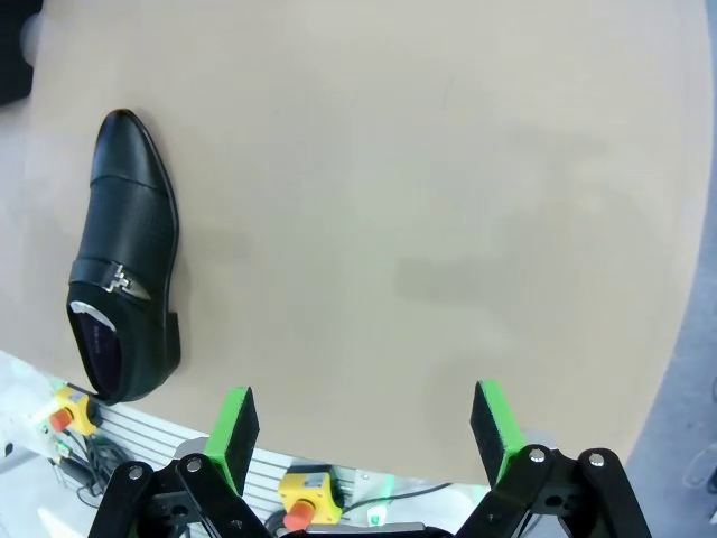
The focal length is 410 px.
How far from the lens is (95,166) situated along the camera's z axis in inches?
12.49

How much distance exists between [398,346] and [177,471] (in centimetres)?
26.9

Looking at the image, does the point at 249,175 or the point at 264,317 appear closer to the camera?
the point at 249,175

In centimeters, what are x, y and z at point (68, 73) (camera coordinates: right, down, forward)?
(-32.9, -23.1, 33.7)

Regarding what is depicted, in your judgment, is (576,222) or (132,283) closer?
(576,222)

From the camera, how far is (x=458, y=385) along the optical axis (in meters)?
0.344

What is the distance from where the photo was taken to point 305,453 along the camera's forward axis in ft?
1.309

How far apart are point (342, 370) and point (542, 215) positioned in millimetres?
216

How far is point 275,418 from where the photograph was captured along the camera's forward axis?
39.3cm

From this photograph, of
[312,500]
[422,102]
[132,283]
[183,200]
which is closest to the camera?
[422,102]

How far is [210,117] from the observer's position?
322mm

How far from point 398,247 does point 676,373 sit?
1.430 metres

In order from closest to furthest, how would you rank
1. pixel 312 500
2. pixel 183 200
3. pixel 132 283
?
1. pixel 132 283
2. pixel 183 200
3. pixel 312 500

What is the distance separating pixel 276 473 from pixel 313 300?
15.44 inches

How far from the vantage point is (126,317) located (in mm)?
306

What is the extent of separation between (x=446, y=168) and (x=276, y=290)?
0.177 m

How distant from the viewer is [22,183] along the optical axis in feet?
1.275

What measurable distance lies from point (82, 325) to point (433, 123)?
33.9 centimetres

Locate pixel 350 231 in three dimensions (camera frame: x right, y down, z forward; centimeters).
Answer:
(-0.7, -3.6, 32.6)

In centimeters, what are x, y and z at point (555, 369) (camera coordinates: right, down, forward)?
(17.1, 8.1, 32.3)

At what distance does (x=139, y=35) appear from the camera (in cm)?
31.2

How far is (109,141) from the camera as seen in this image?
1.017 ft

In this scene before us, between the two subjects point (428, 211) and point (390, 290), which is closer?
point (428, 211)
